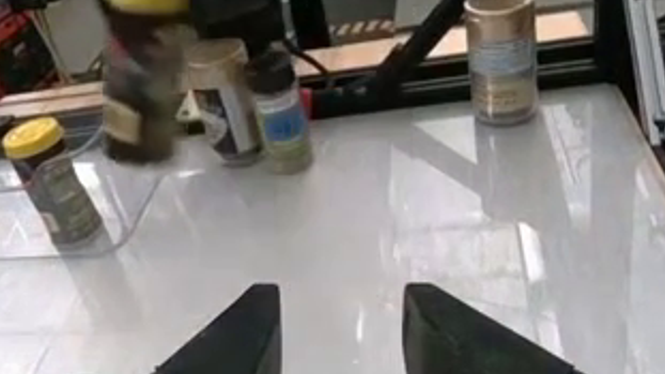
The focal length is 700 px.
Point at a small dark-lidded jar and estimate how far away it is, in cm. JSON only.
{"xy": [33, 142], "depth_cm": 57.3}
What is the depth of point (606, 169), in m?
0.555
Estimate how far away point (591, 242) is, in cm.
49.3
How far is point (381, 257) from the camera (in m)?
0.529
